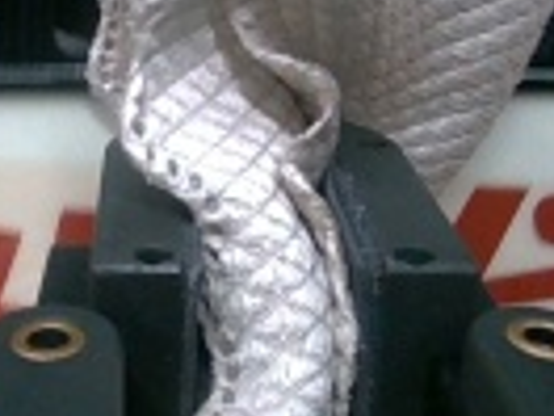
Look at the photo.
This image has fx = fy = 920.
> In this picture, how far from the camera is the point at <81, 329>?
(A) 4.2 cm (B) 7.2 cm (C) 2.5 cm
B
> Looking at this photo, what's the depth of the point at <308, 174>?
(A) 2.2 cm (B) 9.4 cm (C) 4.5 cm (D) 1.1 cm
B
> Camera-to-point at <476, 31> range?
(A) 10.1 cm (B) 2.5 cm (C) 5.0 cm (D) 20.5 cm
A
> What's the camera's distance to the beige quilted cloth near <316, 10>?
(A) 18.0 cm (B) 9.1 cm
B
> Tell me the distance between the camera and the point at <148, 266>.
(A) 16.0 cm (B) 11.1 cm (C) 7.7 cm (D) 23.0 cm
C
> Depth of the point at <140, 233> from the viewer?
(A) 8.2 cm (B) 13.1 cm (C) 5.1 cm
A
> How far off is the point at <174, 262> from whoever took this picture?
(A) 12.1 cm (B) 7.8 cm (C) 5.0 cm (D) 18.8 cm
B
